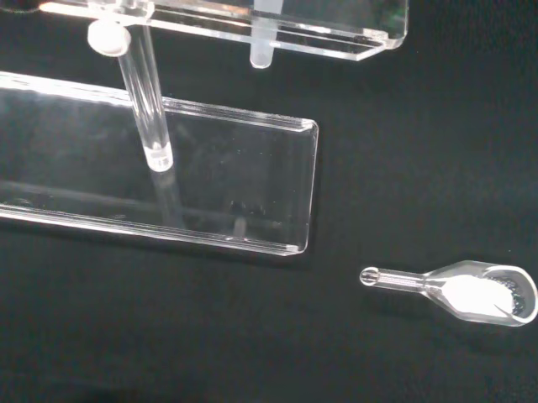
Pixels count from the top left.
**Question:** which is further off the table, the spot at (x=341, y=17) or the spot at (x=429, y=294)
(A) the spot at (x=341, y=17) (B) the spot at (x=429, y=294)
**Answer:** (A) the spot at (x=341, y=17)

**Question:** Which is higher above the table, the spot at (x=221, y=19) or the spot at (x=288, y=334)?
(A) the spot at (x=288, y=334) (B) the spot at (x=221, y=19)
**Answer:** (B) the spot at (x=221, y=19)

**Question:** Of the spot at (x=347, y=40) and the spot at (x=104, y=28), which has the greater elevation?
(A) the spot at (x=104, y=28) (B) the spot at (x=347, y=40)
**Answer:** (B) the spot at (x=347, y=40)

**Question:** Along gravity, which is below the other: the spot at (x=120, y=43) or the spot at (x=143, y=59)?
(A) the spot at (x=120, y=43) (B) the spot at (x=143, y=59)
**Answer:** (B) the spot at (x=143, y=59)

